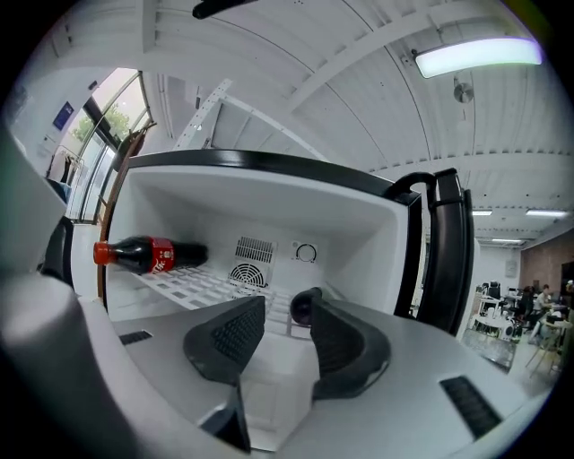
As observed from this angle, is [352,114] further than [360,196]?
Yes

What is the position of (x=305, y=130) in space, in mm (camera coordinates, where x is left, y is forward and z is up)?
(-227, 1525, 1287)

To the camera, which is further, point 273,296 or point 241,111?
point 241,111

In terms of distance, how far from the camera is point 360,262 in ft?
0.505

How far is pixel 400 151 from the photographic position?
1550 millimetres

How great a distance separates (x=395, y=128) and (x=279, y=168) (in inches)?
85.95

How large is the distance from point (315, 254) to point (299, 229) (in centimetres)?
6.8

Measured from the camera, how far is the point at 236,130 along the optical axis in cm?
77.3

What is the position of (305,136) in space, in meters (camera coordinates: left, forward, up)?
(-0.226, 1.552, 1.204)

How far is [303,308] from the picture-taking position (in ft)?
0.493

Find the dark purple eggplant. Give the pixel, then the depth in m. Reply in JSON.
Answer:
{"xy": [303, 307], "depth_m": 0.151}

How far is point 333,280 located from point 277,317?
0.123 metres

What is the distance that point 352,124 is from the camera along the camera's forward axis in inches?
56.58

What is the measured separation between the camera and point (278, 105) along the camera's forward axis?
50.27 inches

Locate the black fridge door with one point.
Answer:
[440, 255]

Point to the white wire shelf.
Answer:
[194, 285]

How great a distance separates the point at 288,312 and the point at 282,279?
0.357 ft

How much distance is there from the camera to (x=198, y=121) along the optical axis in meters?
0.459

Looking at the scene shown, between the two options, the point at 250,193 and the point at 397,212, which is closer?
the point at 397,212

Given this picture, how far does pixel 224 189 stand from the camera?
149 millimetres
